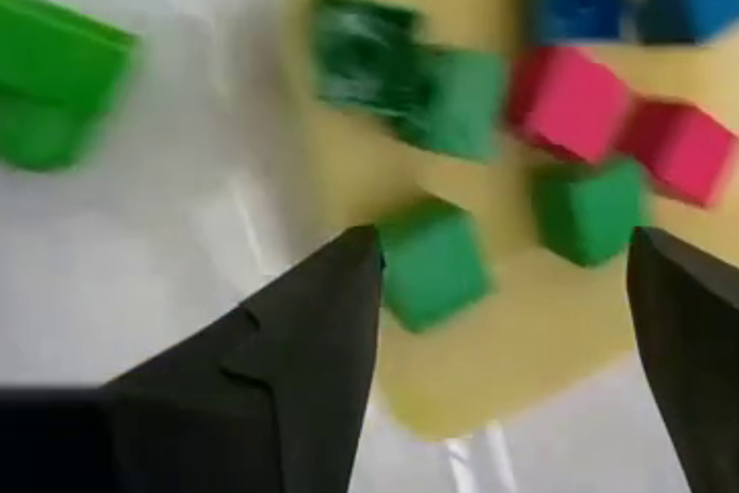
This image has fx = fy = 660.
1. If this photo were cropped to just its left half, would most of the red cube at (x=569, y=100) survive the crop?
no
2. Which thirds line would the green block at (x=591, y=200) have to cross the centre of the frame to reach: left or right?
left
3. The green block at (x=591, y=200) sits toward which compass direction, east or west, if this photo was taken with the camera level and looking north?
east
